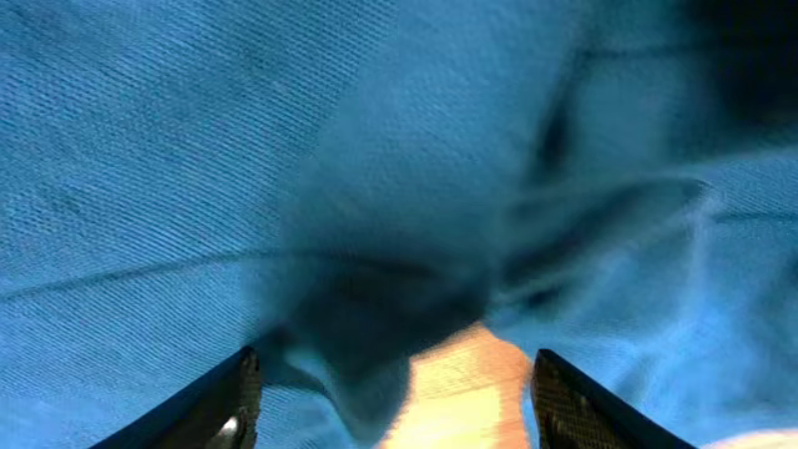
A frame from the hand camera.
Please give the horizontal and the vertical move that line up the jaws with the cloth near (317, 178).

Left by 2.5 cm; up by 3.0 cm.

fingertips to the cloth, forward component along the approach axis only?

4.8 cm.

